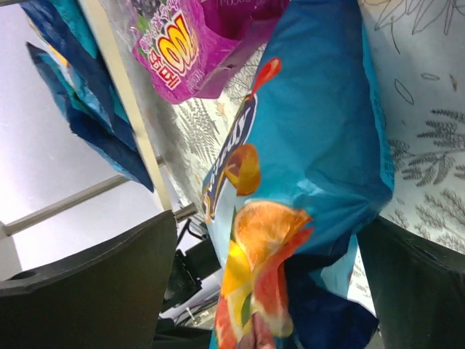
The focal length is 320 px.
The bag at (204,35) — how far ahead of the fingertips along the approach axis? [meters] 0.071 m.
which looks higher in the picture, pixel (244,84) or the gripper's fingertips Pixel (244,84).
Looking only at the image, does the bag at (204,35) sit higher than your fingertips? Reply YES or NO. YES.
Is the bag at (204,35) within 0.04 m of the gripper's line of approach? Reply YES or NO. NO.
